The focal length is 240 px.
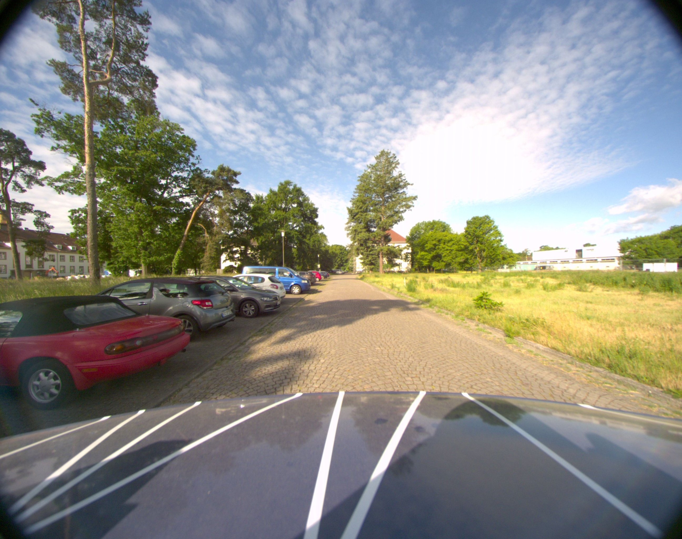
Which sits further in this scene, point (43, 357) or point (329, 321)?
point (329, 321)

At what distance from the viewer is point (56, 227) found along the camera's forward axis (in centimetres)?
3691

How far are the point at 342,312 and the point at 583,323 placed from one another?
7189 mm

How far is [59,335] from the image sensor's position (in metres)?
3.06

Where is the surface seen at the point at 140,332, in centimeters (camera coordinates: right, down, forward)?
(-304, 90, 361)

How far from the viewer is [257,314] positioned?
8.23m

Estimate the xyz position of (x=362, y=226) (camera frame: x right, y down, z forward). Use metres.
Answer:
(4.93, -10.92, 56.98)

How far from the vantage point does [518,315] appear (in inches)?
295

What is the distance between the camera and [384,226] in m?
56.8

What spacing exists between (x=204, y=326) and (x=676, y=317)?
13448mm

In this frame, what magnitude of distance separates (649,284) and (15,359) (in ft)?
75.2

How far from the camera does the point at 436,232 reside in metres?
62.0

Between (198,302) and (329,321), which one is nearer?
(198,302)

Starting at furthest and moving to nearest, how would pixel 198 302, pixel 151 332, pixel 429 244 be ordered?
pixel 429 244 → pixel 198 302 → pixel 151 332

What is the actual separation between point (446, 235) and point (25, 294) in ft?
215

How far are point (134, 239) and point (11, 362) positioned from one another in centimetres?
4280

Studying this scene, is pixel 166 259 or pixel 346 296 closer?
pixel 346 296

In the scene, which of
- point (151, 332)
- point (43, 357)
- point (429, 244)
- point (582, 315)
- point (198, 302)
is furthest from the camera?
point (429, 244)

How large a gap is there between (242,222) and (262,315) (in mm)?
53151

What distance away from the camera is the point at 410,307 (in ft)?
34.9

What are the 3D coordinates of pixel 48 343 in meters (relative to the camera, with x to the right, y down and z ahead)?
(-3.58, 0.86, 2.92)

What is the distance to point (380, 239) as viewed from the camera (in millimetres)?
60231

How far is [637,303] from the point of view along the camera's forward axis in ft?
33.3
